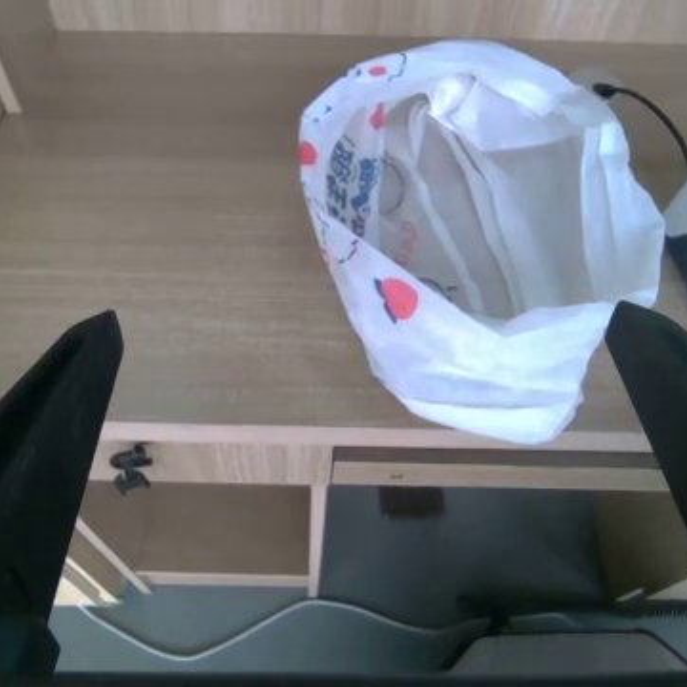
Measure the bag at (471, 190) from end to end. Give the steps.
Physical size ≈ 29.2 cm
Endpoints: (409, 51), (572, 417)
Size in the image = √((572 − 409)² + (417 − 51)²) = 401 px
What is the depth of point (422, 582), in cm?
104.7
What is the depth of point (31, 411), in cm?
10.0
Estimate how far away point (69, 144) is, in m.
0.569
